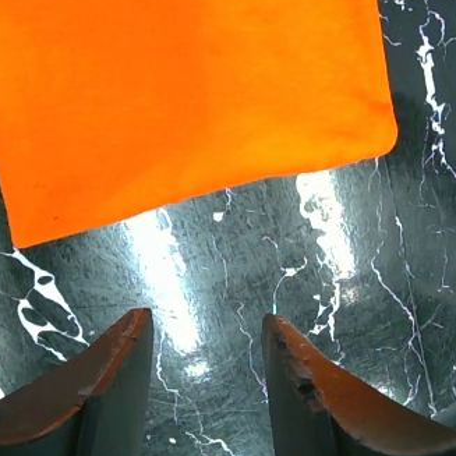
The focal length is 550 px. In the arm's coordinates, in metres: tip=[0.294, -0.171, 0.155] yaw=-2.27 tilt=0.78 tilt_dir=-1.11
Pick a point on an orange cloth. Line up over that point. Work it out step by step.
Orange cloth: at (154, 60)
Going straight down, the gripper lands at: (108, 246)
Gap right in the image ≈ 0.017 m
Gap up in the image ≈ 0.089 m
Image right, in the arm's axes = (cos(yaw), sin(yaw)) = (cos(-2.27), sin(-2.27)) = (-0.644, -0.765)
Image up, in the arm's axes = (-sin(yaw), cos(yaw)) = (0.765, -0.644)
Move = gap right × image right + gap up × image up = 0.017 × (-0.644, -0.765) + 0.089 × (0.765, -0.644) = (0.057, -0.070) m
New position = tip + move = (0.294, -0.171) + (0.057, -0.070) = (0.351, -0.241) m
Length of the move = √(0.057² + (-0.070)²) = 0.090 m
Lined up already (within 0.02 m)? 0.090 ≥ 0.02, so no
